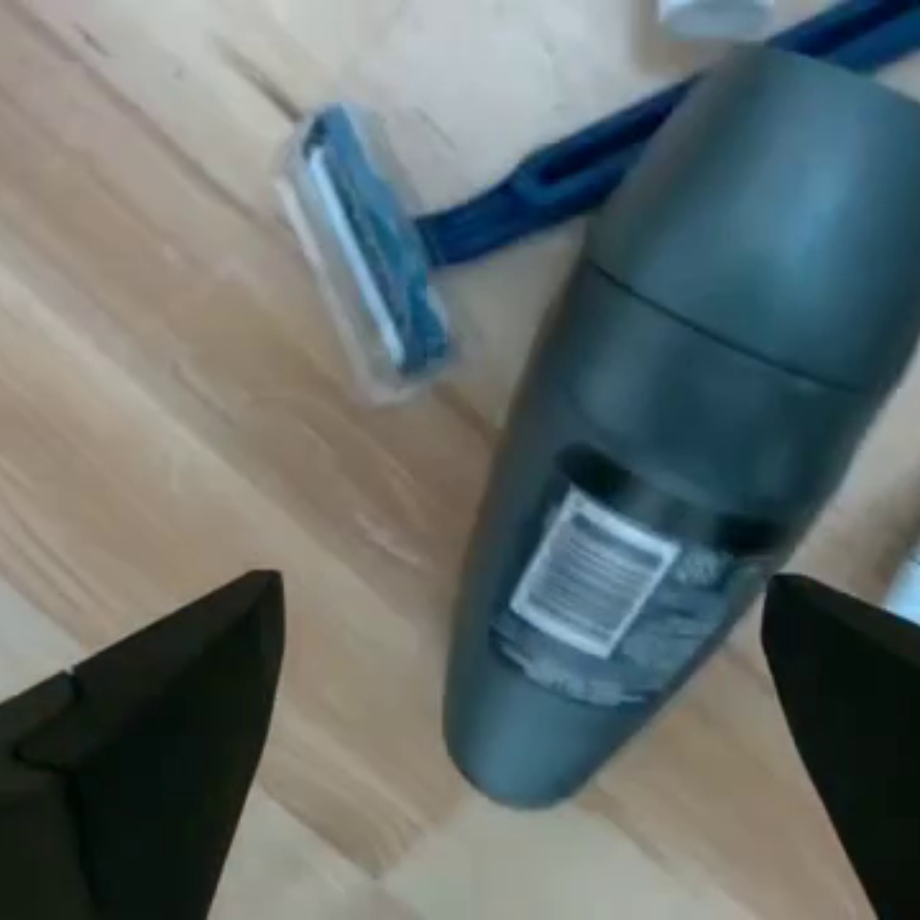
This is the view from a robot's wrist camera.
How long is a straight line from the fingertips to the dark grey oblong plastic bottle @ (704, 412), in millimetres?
Roughly 33 mm.
